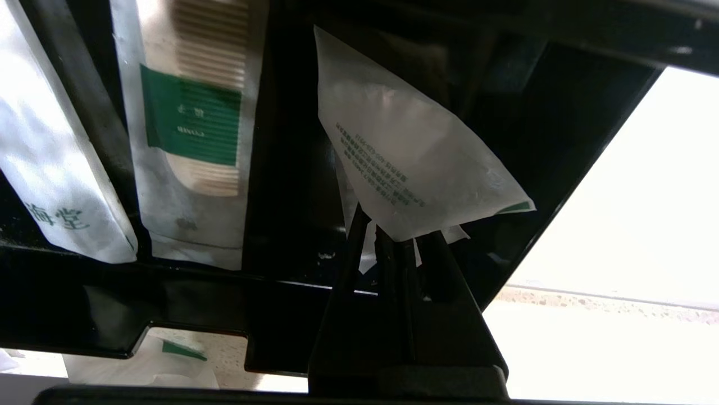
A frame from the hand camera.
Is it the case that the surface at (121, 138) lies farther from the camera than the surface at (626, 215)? no
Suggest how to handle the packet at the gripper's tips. Grip it gently so the thin wrapper doesn't tear or crumple.
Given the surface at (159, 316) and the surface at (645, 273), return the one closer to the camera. the surface at (159, 316)
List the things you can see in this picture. Black gripper, white packets with green print, black container
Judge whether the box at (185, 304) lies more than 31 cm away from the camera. no
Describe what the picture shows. A black gripper is at a white packet with green print, with other pale packets lying in a glossy black compartmented container nearby.
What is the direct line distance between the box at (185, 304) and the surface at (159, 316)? 1 cm
